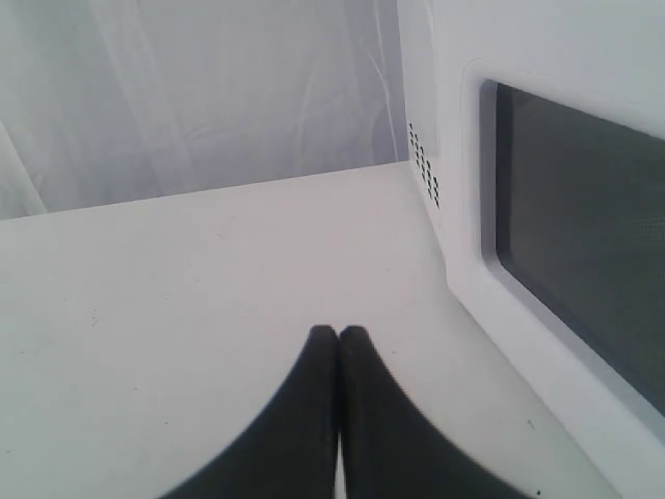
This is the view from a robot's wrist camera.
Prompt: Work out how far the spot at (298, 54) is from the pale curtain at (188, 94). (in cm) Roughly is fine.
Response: 14

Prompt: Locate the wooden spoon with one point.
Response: Wooden spoon not visible

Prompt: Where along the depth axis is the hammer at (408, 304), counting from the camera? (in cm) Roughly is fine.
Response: No hammer in view

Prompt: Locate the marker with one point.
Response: No marker in this image

